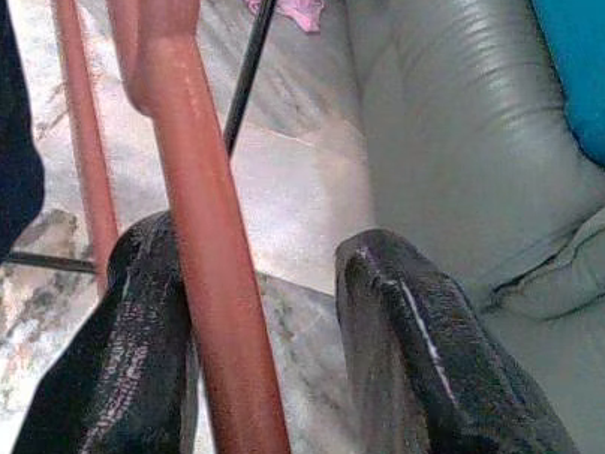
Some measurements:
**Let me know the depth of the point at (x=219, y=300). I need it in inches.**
2.9

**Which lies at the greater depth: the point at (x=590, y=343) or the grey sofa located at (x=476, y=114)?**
grey sofa located at (x=476, y=114)

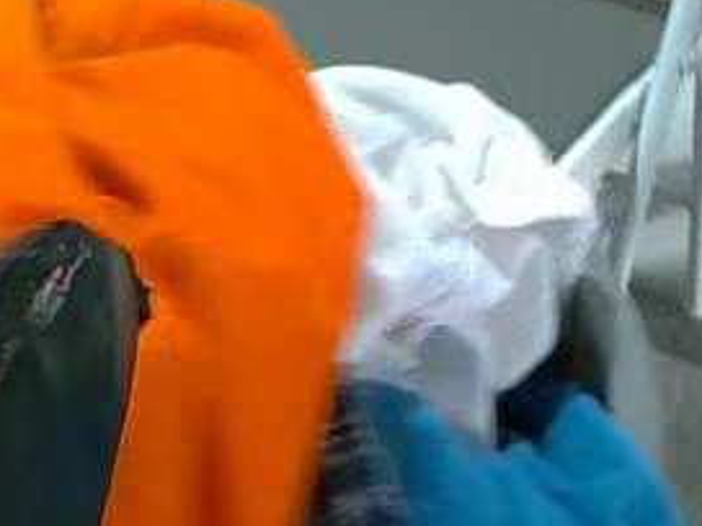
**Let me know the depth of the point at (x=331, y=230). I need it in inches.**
8.6

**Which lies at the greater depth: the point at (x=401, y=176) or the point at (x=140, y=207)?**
point at (x=401, y=176)

